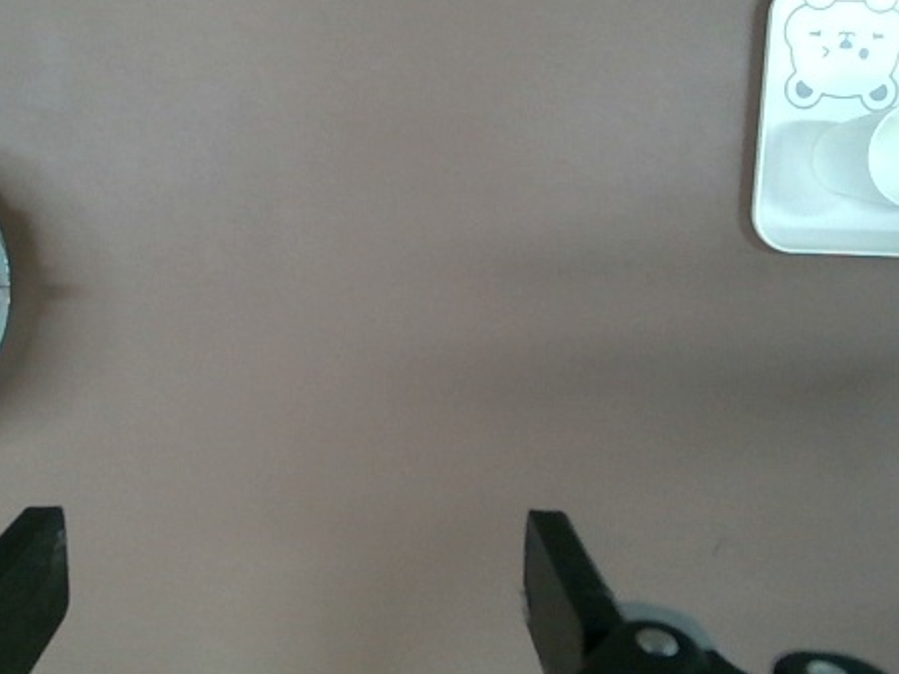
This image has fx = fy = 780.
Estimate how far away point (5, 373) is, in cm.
63.6
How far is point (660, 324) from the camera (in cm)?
64.4
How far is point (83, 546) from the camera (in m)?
0.651
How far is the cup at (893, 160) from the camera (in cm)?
55.5
